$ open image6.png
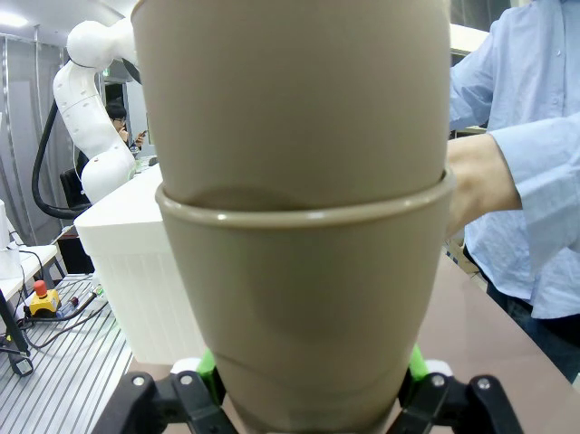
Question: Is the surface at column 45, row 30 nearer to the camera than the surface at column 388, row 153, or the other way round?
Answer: The surface at column 388, row 153

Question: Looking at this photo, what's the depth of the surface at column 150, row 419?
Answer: Around 0.082 m

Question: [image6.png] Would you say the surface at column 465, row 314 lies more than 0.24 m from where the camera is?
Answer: Yes

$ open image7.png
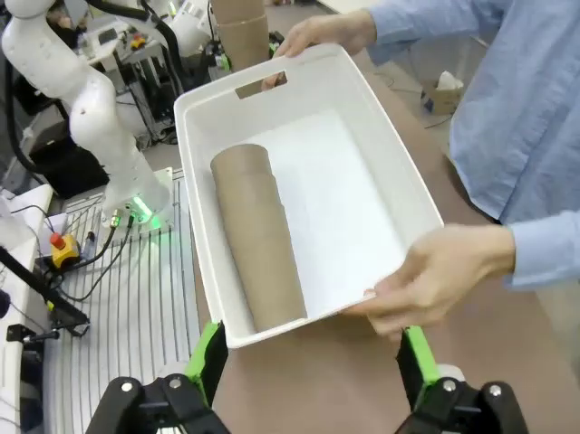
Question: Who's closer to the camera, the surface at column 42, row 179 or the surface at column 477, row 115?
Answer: The surface at column 477, row 115

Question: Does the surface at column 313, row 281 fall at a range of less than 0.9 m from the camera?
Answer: Yes

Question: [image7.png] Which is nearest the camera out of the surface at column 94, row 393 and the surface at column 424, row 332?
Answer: The surface at column 424, row 332

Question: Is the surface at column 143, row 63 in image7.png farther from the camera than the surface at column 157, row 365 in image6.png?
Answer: Yes

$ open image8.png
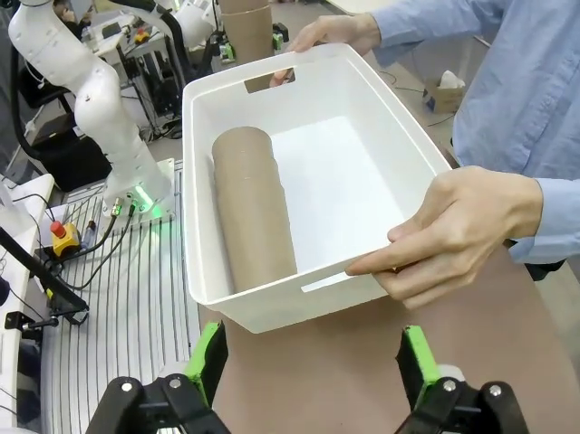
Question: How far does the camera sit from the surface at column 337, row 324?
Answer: Around 0.491 m

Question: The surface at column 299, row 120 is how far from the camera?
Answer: Around 0.510 m

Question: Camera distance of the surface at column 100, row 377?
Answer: Around 0.591 m

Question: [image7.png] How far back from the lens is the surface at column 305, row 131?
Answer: Around 0.499 m

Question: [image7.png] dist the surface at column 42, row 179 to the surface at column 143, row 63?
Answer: Around 1.136 m

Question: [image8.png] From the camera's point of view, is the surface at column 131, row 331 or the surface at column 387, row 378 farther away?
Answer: The surface at column 131, row 331

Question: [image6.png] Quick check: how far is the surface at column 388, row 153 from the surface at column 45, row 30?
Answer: Around 4.656 m

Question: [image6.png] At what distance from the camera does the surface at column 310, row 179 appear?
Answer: Around 0.054 m

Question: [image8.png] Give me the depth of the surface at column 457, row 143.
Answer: Around 0.615 m

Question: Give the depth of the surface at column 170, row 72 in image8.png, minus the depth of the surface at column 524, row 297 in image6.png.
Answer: 2.037 m

